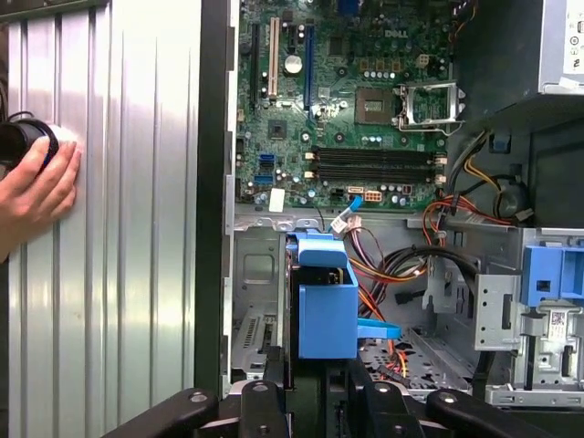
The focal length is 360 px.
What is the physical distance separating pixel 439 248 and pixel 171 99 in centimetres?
34.6

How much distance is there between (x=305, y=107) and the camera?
0.411 metres

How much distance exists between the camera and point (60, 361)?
0.438 meters

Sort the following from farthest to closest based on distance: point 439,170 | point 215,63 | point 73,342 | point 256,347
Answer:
point 73,342
point 439,170
point 256,347
point 215,63

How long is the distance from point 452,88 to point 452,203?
0.417 ft

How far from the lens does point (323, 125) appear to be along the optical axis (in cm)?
41.3

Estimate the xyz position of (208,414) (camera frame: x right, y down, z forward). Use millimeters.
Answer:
(-23, 53, 99)

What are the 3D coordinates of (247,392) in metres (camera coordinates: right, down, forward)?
(-0.013, 0.050, 0.107)

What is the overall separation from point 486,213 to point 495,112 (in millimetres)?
137

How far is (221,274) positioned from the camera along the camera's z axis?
0.264 meters

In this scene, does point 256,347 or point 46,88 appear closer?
point 256,347

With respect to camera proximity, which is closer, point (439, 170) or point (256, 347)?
point (256, 347)

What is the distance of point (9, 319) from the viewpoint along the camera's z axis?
0.430 metres

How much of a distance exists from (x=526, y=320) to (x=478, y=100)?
0.218 meters

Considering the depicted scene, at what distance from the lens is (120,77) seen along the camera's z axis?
424 mm

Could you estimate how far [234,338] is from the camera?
35.4 cm

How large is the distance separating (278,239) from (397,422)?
34.7cm

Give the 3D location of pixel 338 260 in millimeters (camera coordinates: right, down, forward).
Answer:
(15, 12, 120)

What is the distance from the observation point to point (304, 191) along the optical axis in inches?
16.36

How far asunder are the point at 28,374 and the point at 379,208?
0.469 metres

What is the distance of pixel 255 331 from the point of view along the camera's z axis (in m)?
0.374

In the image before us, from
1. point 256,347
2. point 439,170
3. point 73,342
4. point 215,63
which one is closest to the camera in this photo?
point 215,63
